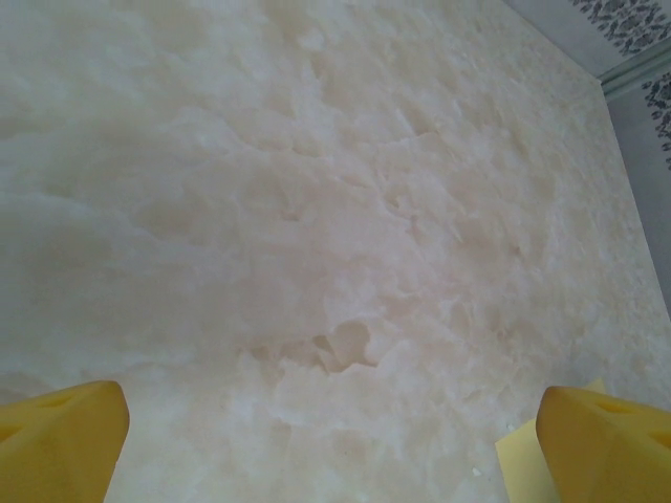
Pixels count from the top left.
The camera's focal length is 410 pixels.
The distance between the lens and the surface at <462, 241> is 0.323 m.
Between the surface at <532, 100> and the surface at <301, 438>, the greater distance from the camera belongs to the surface at <532, 100>.
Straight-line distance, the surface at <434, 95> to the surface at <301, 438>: 0.296 m.
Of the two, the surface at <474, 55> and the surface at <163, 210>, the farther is the surface at <474, 55>.
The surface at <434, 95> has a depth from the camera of 0.356 m.
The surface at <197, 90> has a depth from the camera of 0.216 m.
